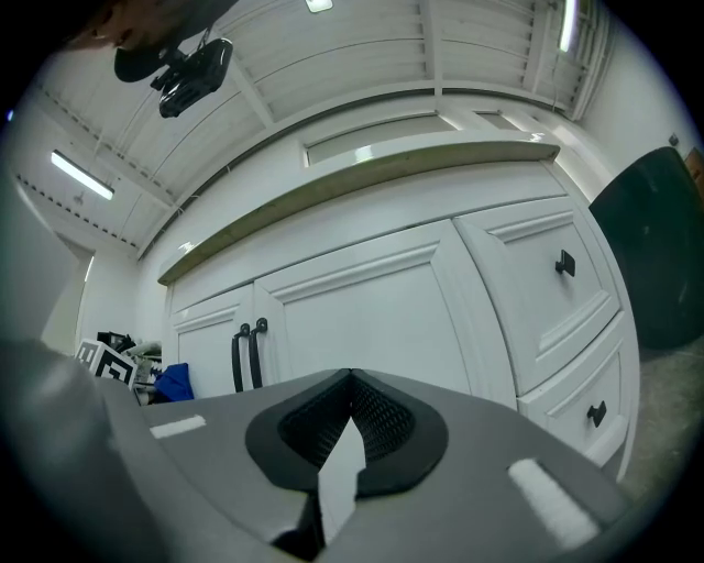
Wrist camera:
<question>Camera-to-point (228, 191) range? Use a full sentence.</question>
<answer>Looking through the camera, point (228, 191) is about 1.330 meters away.</answer>
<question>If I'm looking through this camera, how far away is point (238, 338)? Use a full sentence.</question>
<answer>Point (238, 338) sits 0.190 meters from the camera.</answer>
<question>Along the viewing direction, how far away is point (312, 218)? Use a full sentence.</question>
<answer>As far as I can tell, point (312, 218) is 0.236 meters from the camera.</answer>
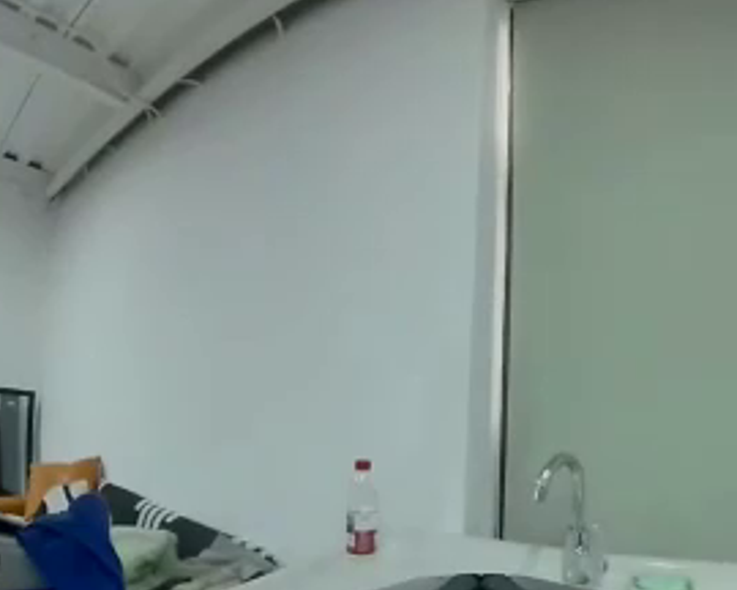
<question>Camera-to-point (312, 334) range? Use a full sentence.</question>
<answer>Looking through the camera, point (312, 334) is about 1.210 meters away.</answer>
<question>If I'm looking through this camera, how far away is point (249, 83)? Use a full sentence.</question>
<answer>Point (249, 83) sits 1.836 meters from the camera.</answer>
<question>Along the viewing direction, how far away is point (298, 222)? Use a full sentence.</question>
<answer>As far as I can tell, point (298, 222) is 1.365 meters from the camera.</answer>
